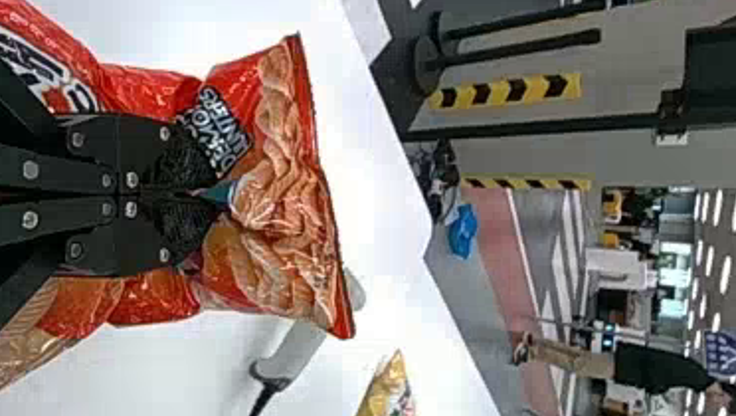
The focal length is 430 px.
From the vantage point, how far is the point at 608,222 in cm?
1011.9

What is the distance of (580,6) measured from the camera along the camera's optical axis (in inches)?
88.49

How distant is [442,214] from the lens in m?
2.610

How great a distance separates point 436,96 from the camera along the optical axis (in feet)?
8.259

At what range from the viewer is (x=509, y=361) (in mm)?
4310

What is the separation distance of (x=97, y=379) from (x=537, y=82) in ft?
7.551

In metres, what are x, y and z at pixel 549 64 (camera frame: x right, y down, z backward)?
(0.983, -0.784, -2.342)

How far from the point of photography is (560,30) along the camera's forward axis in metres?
2.637

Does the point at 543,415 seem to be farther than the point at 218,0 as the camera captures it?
Yes

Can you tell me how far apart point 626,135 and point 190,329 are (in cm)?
235.3

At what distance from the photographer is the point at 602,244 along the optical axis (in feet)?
31.759

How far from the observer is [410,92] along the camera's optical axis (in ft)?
7.696

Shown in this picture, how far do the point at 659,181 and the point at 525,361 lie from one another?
2.977 m

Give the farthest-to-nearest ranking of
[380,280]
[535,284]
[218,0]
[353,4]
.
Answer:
1. [535,284]
2. [353,4]
3. [380,280]
4. [218,0]

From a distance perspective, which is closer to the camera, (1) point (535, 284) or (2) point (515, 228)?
(2) point (515, 228)

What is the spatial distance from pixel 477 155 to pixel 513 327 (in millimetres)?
2425

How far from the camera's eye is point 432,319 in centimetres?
92.2

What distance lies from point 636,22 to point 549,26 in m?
0.507

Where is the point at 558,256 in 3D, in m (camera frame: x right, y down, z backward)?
(2.787, 0.705, -6.408)

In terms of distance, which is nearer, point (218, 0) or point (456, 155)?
point (218, 0)

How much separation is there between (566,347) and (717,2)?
3132 mm

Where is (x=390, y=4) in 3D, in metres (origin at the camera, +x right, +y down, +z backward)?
(0.113, -1.025, -2.131)

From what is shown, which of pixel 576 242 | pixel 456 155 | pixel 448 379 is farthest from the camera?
pixel 576 242
